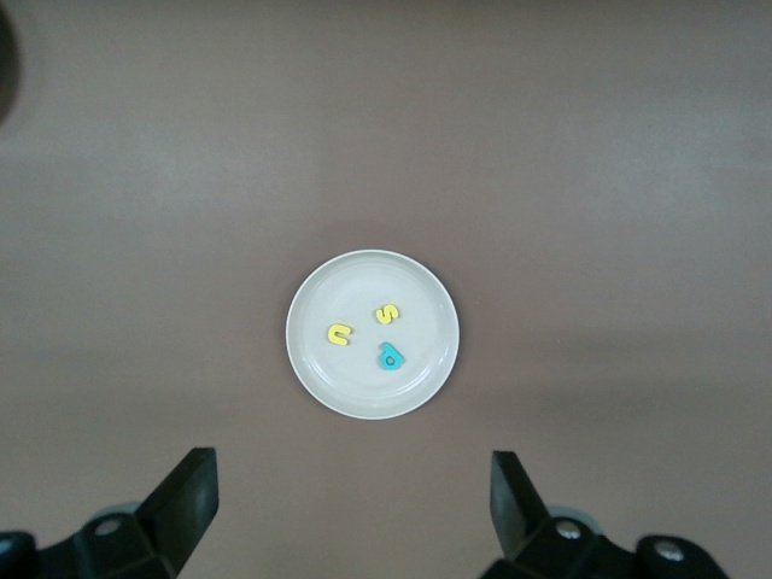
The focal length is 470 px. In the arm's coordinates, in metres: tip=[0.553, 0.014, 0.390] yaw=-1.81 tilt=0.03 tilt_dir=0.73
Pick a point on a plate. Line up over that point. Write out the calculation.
Plate: pixel (370, 319)
Spot straight below the gripper: (385, 310)
Error right in the picture ≈ -0.018 m
Error up in the picture ≈ -0.011 m
Picture right, in the arm's axes = (cos(yaw), sin(yaw)) = (cos(-1.81), sin(-1.81)) = (-0.237, -0.972)
Picture up, in the arm's axes = (-sin(yaw), cos(yaw)) = (0.972, -0.237)
Move = error right · picture right + error up · picture up = -0.018 · (-0.237, -0.972) + (-0.011) · (0.972, -0.237) = (-0.006, 0.020) m
Goal = tip + move = (0.553, 0.014) + (-0.006, 0.020) = (0.547, 0.034) m
Distance to move = √((-0.006)² + 0.020²) = 0.021 m
Lined up before moving (within 0.02 m)? 0.021 ≥ 0.02, so no
